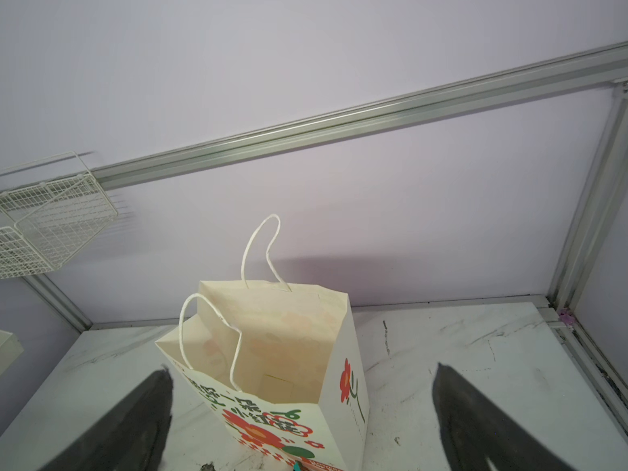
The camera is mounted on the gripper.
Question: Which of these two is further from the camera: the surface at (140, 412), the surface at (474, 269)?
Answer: surface at (474, 269)

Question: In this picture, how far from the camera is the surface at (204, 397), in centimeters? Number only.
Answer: 35.2

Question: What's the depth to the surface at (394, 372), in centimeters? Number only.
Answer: 49.9

